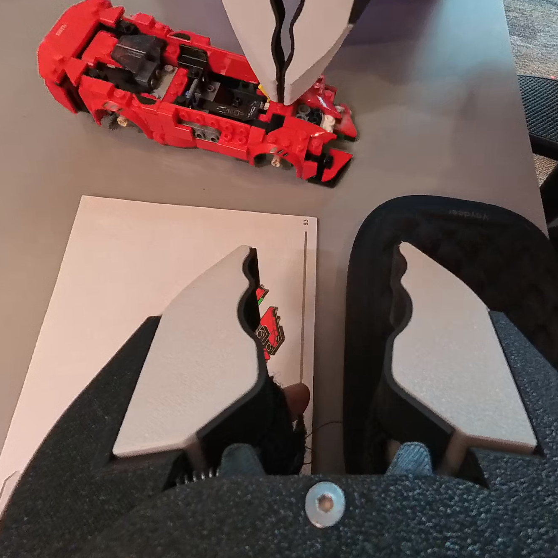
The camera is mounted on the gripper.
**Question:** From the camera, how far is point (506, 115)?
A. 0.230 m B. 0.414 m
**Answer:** A

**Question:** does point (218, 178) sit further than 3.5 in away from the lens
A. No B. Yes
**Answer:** B

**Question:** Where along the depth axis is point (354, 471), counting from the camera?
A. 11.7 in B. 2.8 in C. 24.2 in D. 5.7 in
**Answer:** D

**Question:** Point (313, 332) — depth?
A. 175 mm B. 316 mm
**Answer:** A

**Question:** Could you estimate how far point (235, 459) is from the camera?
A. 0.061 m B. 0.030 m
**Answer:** A

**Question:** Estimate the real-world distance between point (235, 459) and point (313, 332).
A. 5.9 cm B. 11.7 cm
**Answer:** B

